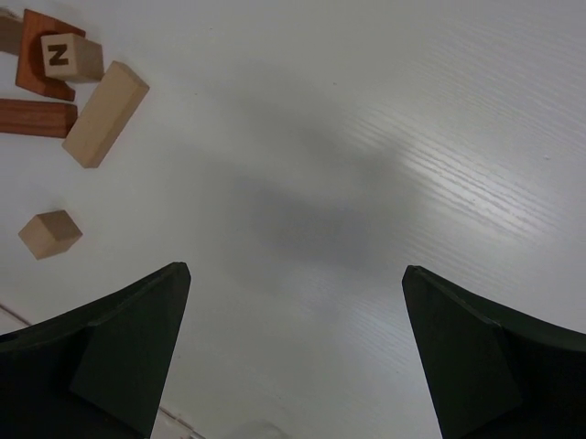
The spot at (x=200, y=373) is 0 cm above the table.
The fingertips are 13 cm off the table.
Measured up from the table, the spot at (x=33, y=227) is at 3 cm.
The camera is 27 cm above the table.
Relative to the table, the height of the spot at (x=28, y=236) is 3 cm.
